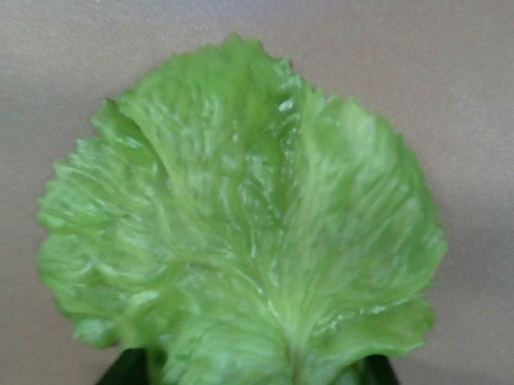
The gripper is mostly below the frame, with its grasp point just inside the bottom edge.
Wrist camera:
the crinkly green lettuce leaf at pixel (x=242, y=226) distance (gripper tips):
68 mm
